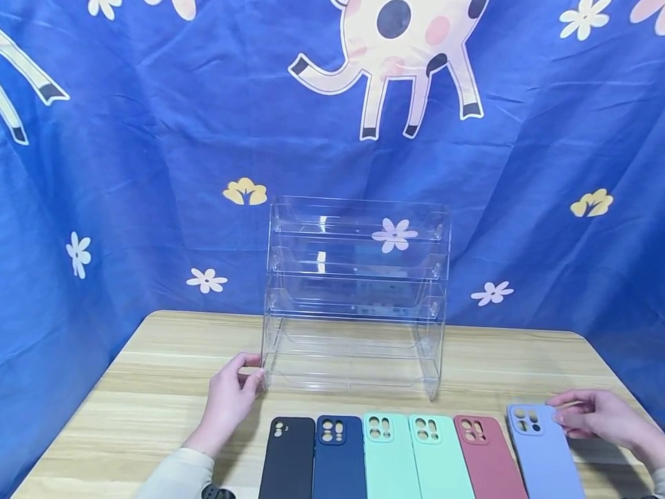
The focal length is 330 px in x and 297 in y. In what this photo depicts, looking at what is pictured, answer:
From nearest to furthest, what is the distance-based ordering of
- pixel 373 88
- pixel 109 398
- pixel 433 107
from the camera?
1. pixel 373 88
2. pixel 433 107
3. pixel 109 398

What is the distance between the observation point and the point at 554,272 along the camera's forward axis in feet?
2.220

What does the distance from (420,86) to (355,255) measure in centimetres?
34.7

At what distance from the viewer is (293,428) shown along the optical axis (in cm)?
53.4

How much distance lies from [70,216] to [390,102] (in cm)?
51.8

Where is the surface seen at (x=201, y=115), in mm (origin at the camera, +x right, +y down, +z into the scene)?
(-187, -212, 464)

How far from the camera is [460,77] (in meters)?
0.482

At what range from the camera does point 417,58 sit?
0.436 meters

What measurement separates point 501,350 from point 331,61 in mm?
701

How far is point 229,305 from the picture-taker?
29.79 inches

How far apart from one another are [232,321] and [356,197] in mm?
421

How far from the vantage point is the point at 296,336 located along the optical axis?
0.693m

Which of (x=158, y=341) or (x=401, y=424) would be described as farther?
(x=158, y=341)

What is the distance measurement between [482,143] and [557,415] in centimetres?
50.5

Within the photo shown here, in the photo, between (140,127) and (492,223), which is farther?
(492,223)

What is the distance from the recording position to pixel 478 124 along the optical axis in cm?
51.6

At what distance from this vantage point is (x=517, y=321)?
30.32 inches

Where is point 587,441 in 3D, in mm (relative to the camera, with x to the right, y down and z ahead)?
(405, 337, 523)

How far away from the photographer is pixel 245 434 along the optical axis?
1.718ft

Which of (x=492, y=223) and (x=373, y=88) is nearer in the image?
(x=373, y=88)

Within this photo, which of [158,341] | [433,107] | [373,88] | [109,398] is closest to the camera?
[373,88]

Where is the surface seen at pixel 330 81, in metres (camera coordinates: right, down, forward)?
(-0.002, -0.254, 0.446)

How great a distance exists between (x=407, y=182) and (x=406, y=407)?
445 millimetres
